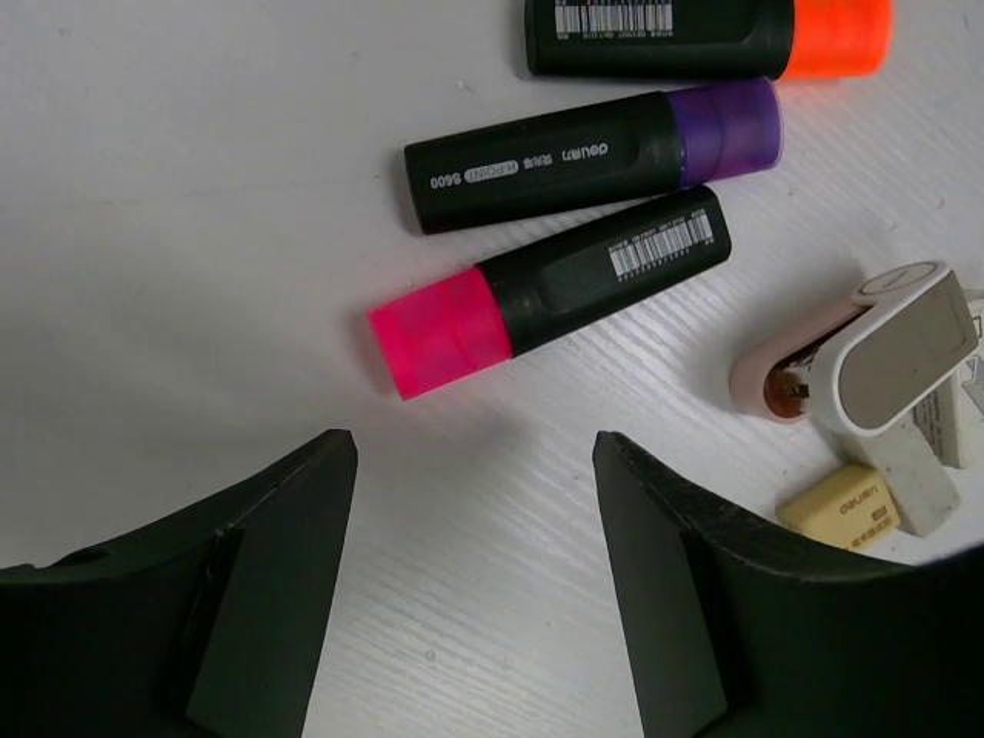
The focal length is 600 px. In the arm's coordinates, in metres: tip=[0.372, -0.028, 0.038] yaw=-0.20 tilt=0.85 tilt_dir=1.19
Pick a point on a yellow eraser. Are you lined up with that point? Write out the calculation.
Yellow eraser: pixel (849, 511)
Spot straight below the gripper: (458, 429)
Error right in the image ≈ 0.122 m
Error up in the image ≈ -0.029 m
Image right, in the arm's axes = (cos(yaw), sin(yaw)) = (cos(-0.20), sin(-0.20)) = (0.980, -0.199)
Image up, in the arm's axes = (-sin(yaw), cos(yaw)) = (0.199, 0.980)
Move = error right · image right + error up · image up = 0.122 · (0.980, -0.199) + (-0.029) · (0.199, 0.980) = (0.114, -0.053) m
New position = tip + move = (0.372, -0.028) + (0.114, -0.053) = (0.486, -0.081) m
Distance to move = √(0.114² + (-0.053)²) = 0.126 m
Lined up (within 0.02 m)? 0.126 ≥ 0.02, so no
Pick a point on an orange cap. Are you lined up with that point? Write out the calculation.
Orange cap: pixel (841, 37)
Spot straight below the gripper: (458, 429)
Error right in the image ≈ 0.106 m
Error up in the image ≈ 0.110 m
Image right, in the arm's axes = (cos(yaw), sin(yaw)) = (cos(-0.20), sin(-0.20)) = (0.980, -0.199)
Image up, in the arm's axes = (-sin(yaw), cos(yaw)) = (0.199, 0.980)
Move = error right · image right + error up · image up = 0.106 · (0.980, -0.199) + 0.110 · (0.199, 0.980) = (0.126, 0.087) m
New position = tip + move = (0.372, -0.028) + (0.126, 0.087) = (0.498, 0.059) m
Distance to move = √(0.126² + 0.087²) = 0.153 m
Lined up (within 0.02 m)? 0.153 ≥ 0.02, so no
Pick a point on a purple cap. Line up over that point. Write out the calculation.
Purple cap: pixel (729, 123)
Spot straight below the gripper: (458, 429)
Error right in the image ≈ 0.072 m
Error up in the image ≈ 0.084 m
Image right, in the arm's axes = (cos(yaw), sin(yaw)) = (cos(-0.20), sin(-0.20)) = (0.980, -0.199)
Image up, in the arm's axes = (-sin(yaw), cos(yaw)) = (0.199, 0.980)
Move = error right · image right + error up · image up = 0.072 · (0.980, -0.199) + 0.084 · (0.199, 0.980) = (0.087, 0.068) m
New position = tip + move = (0.372, -0.028) + (0.087, 0.068) = (0.459, 0.040) m
Distance to move = √(0.087² + 0.068²) = 0.110 m
Lined up before the move (within 0.02 m)? 0.110 ≥ 0.02, so no
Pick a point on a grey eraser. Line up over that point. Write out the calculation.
Grey eraser: pixel (900, 454)
Spot straight below the gripper: (458, 429)
Error right in the image ≈ 0.140 m
Error up in the image ≈ -0.011 m
Image right, in the arm's axes = (cos(yaw), sin(yaw)) = (cos(-0.20), sin(-0.20)) = (0.980, -0.199)
Image up, in the arm's axes = (-sin(yaw), cos(yaw)) = (0.199, 0.980)
Move = error right · image right + error up · image up = 0.140 · (0.980, -0.199) + (-0.011) · (0.199, 0.980) = (0.135, -0.039) m
New position = tip + move = (0.372, -0.028) + (0.135, -0.039) = (0.507, -0.067) m
Distance to move = √(0.135² + (-0.039)²) = 0.141 m
Lined up before the move (within 0.02 m)? 0.141 ≥ 0.02, so no
